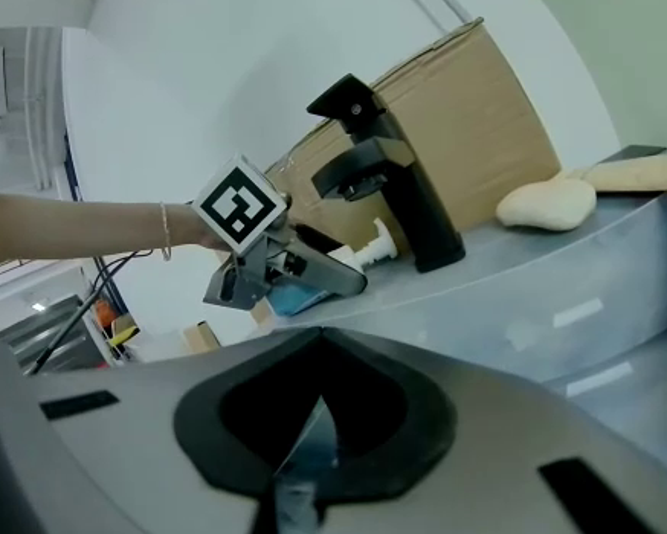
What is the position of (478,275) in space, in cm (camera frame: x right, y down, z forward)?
(10.7, 0.9, 15.7)

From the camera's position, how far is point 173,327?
38.56 inches

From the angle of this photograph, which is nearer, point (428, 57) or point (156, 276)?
point (428, 57)

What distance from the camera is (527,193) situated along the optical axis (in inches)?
6.13

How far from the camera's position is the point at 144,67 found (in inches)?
15.87

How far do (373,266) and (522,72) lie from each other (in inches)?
11.20

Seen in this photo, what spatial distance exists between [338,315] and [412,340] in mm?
74

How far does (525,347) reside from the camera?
6.16 inches

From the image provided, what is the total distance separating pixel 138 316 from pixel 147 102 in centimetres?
150.4

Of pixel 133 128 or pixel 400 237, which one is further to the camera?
pixel 133 128

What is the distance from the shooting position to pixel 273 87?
11.56 inches

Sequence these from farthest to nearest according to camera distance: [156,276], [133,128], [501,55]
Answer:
[156,276]
[133,128]
[501,55]

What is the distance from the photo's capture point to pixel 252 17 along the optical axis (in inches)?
9.60

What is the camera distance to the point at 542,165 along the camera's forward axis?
17.5 cm

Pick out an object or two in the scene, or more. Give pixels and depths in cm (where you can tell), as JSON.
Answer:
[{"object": "black faucet", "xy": [389, 177]}, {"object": "bottle", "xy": [377, 246], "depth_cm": 27.3}]

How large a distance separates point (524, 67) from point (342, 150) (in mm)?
233

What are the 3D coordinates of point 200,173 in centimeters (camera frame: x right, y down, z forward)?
(-30.4, -20.3, 45.0)

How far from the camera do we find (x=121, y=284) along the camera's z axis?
1347 millimetres
